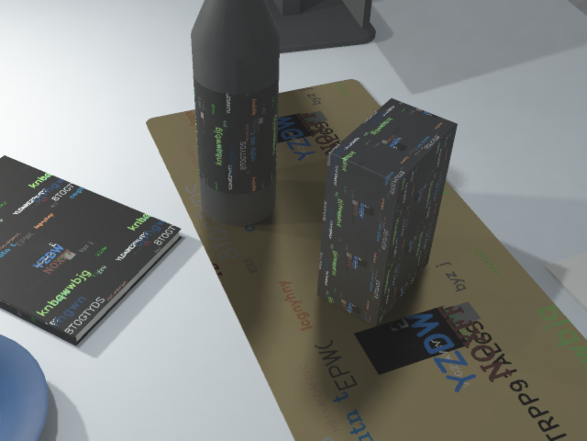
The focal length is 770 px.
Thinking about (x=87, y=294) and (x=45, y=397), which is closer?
(x=45, y=397)

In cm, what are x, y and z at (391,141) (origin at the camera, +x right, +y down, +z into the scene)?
(7.5, -6.1, 59.4)

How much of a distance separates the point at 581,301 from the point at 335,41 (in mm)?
493

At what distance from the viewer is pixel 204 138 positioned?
696 mm

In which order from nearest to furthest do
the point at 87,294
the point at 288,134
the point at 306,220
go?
the point at 87,294 < the point at 306,220 < the point at 288,134

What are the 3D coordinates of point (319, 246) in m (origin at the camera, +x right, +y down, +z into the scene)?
(0.025, 0.025, 0.733)

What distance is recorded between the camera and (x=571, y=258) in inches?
28.75

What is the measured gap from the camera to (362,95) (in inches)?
36.81

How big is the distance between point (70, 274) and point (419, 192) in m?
0.31

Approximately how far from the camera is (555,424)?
59.4 cm

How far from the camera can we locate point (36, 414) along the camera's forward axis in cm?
56.6

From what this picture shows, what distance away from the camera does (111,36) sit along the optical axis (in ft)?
3.36

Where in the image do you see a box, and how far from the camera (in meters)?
(382, 208), 0.578 meters

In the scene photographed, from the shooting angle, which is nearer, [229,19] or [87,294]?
[229,19]

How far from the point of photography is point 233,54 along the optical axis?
2.058 ft

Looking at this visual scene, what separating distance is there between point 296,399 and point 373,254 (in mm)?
129

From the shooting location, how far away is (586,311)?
0.69 meters

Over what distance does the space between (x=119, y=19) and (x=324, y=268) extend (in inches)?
22.66
